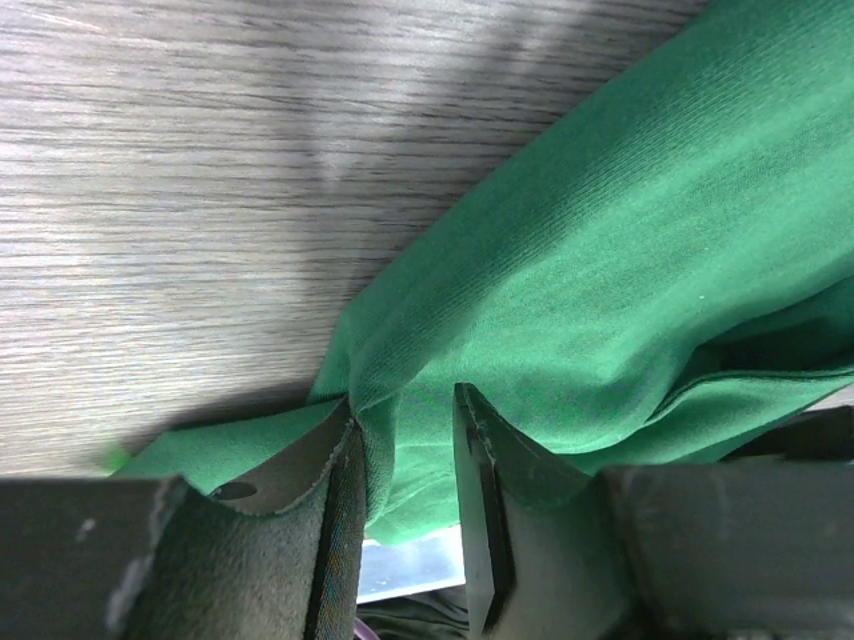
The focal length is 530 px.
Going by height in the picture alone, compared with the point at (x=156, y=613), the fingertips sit higher.
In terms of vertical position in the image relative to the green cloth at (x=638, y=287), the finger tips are further down.
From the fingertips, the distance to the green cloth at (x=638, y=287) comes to 6.5 centimeters.
